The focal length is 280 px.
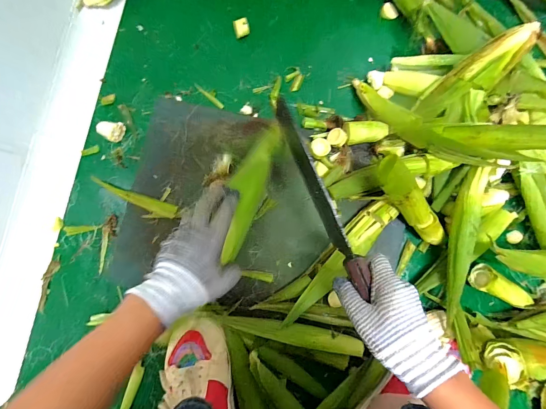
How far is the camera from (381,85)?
1.487ft

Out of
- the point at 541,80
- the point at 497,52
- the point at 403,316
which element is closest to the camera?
the point at 403,316

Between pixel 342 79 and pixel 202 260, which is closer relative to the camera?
pixel 202 260

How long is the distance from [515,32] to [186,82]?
490 millimetres

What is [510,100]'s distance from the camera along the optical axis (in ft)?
1.281

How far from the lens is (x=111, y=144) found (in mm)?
474

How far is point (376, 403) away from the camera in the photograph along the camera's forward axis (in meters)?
0.390

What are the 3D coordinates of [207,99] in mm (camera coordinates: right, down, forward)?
(-111, -177, 475)

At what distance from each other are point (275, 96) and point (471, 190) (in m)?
0.319

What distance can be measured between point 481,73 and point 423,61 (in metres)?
0.081

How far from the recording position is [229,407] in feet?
1.348

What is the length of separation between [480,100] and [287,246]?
1.108 ft

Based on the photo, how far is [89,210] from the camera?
472mm

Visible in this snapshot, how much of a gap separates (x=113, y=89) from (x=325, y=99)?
1.194 ft

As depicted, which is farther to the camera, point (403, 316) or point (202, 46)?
point (202, 46)

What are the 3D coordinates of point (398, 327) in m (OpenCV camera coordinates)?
(0.117, 0.115, 0.264)

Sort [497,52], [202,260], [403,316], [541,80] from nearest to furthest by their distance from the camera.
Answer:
1. [403,316]
2. [202,260]
3. [497,52]
4. [541,80]

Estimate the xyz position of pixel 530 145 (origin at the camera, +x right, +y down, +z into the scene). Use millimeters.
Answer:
(304, -70, 333)

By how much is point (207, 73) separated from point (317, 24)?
205 mm

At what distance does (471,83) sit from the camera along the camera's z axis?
1.268 ft

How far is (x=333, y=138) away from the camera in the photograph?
426 mm

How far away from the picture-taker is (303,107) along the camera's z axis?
467 millimetres
